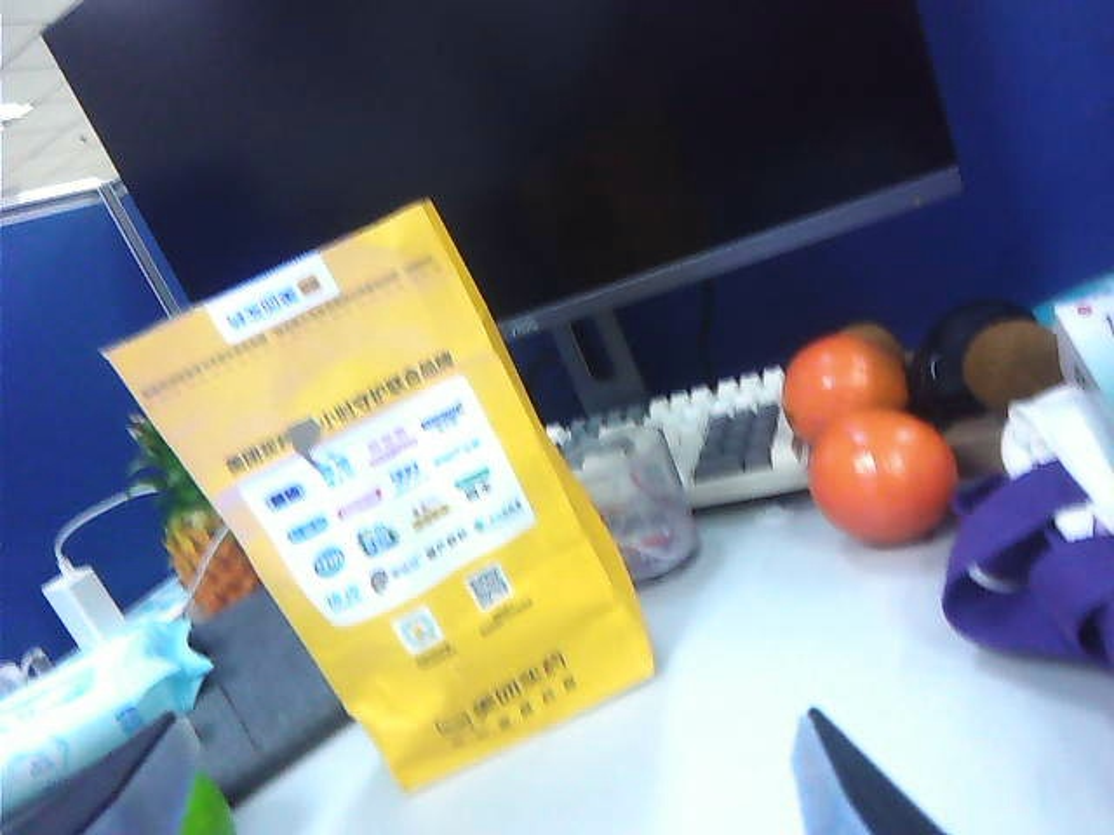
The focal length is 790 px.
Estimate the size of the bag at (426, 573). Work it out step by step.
Actual size ~ 27.2 cm
Endpoints: (266, 274), (515, 738)
Apparent size = sqrt((515 - 266)**2 + (738 - 274)**2) = 527 px
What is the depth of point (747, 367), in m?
0.694
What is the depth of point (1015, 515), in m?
0.344
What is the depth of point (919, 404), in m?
0.512
